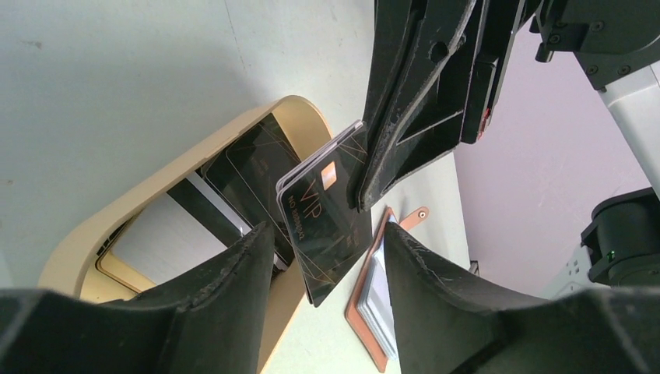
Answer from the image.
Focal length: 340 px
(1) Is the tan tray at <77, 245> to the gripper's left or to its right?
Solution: Left
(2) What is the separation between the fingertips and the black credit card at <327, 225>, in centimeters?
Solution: 0.2 cm
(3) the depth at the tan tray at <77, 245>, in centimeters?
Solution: 12.1 cm
